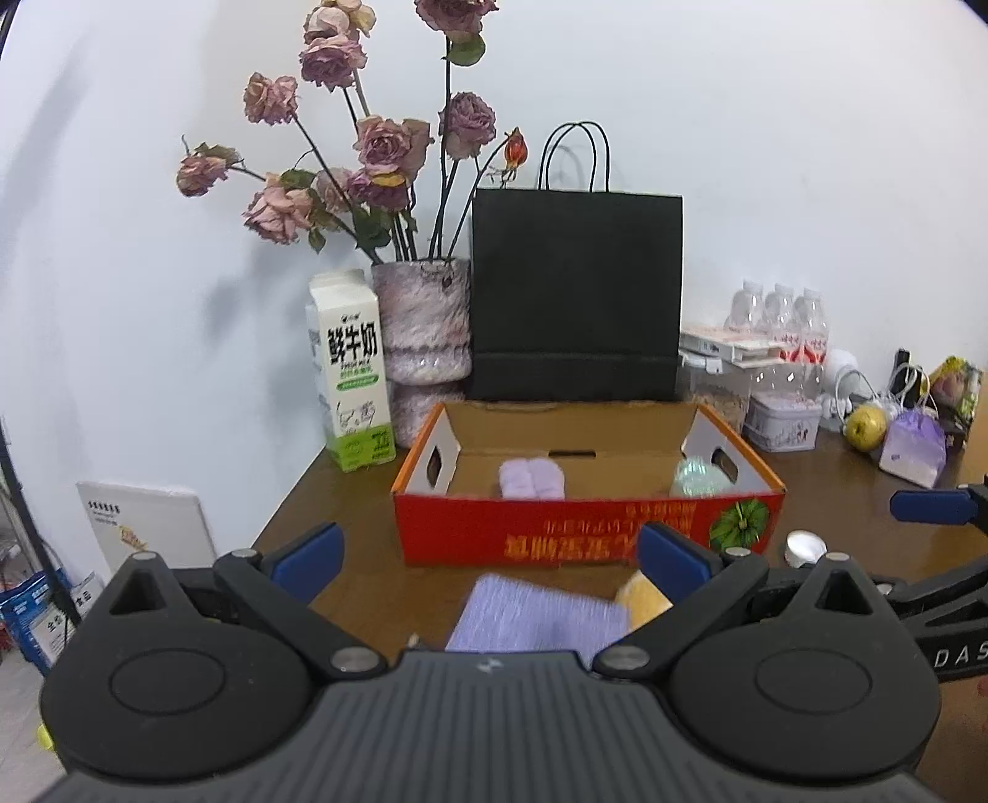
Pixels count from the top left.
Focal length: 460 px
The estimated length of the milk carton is 0.232m.
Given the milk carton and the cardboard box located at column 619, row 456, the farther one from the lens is the cardboard box.
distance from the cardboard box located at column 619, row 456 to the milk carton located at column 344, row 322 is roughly 0.363m
